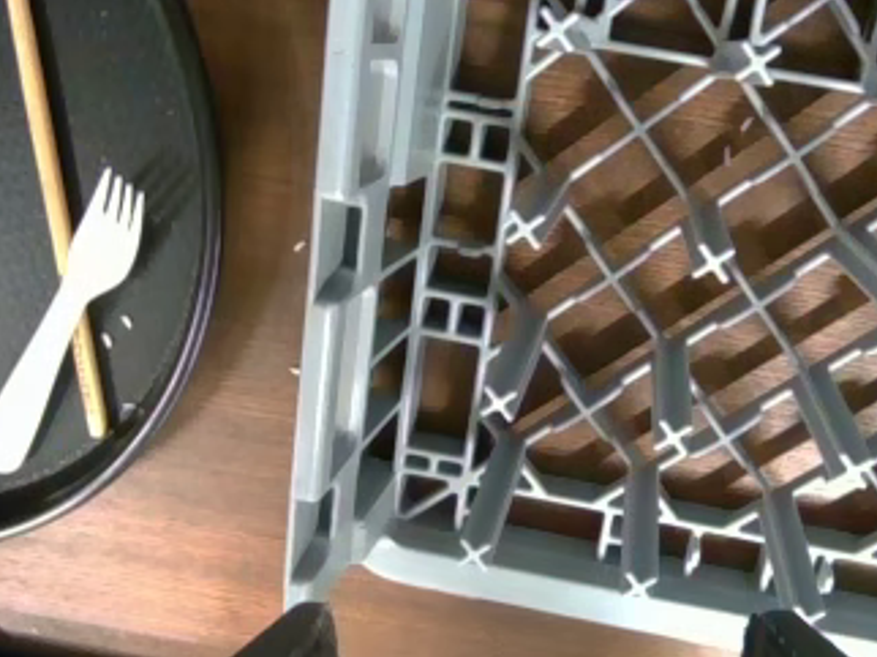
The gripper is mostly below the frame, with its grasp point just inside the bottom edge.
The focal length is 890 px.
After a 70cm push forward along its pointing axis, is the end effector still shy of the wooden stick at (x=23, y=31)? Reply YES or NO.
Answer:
NO
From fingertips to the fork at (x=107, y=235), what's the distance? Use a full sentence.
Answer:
From the end effector fingertips to the fork at (x=107, y=235) it is 0.320m.
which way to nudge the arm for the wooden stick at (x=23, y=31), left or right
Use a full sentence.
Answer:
Horizontally, the wooden stick at (x=23, y=31) is offset from the gripper to the left.
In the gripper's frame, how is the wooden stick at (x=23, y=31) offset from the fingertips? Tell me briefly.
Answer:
Move the gripper 0.201m left, 0.035m up and 0.282m forward.
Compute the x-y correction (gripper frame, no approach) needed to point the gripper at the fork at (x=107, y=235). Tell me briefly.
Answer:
The gripper should go 0.176m left and 0.042m down.
